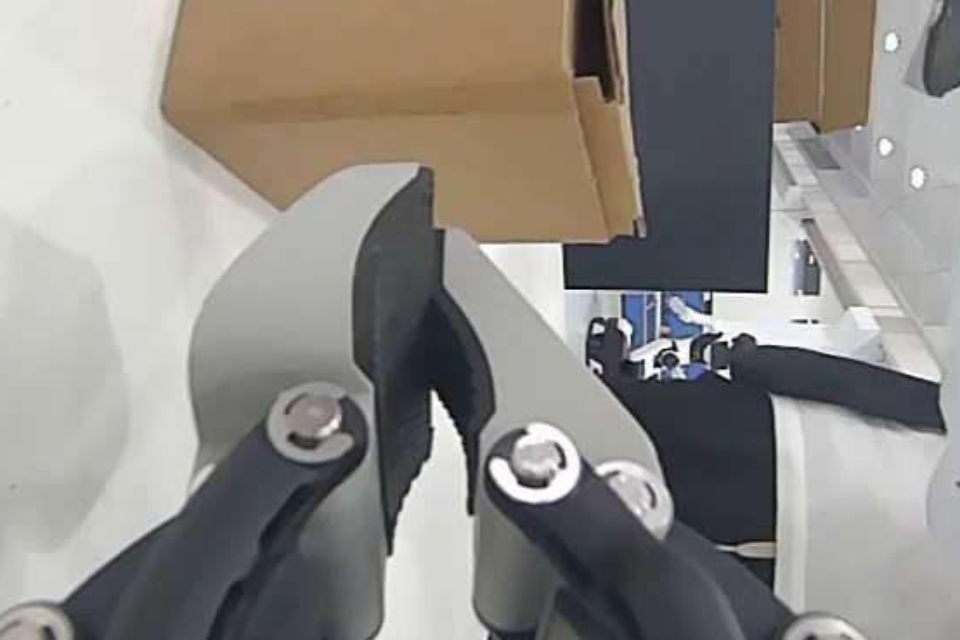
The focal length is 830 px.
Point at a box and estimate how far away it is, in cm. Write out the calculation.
Location: (825, 7)
Edges: (777, 48), (873, 50)
Size in the image = √((873 − 777)² + (50 − 48)²) = 96 px
Actual size ≈ 13.0 cm
Depth = focal length × actual size / size in the image = 830 × 13.0 / 96 = 112.4 cm
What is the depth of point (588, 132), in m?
0.158
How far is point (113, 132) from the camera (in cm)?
15.1
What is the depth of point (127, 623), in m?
0.066
